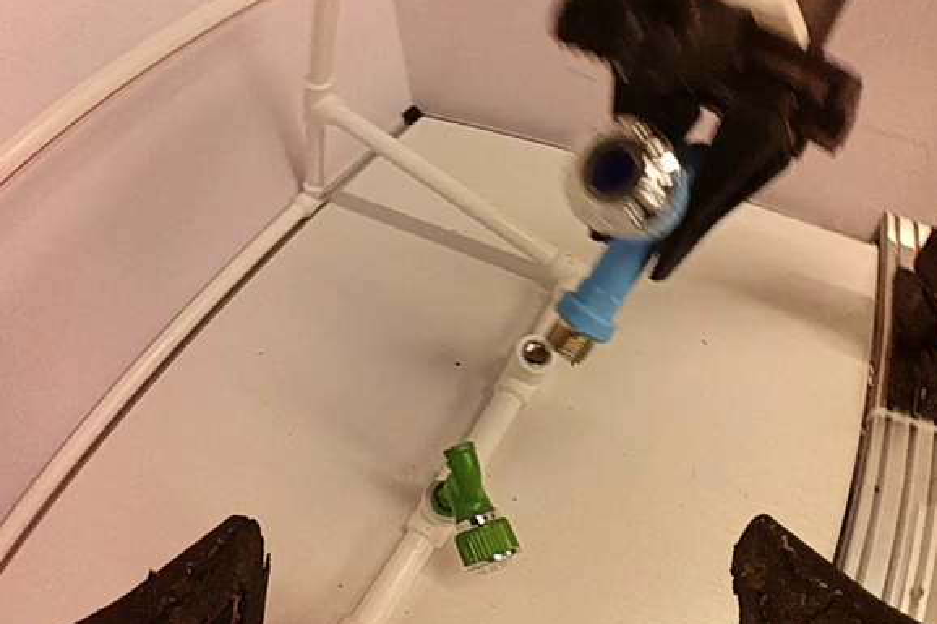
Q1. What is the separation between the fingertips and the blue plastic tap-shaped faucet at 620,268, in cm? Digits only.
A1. 12

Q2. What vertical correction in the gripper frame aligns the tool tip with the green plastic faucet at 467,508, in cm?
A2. down 19

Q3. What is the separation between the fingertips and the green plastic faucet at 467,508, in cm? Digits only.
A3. 25

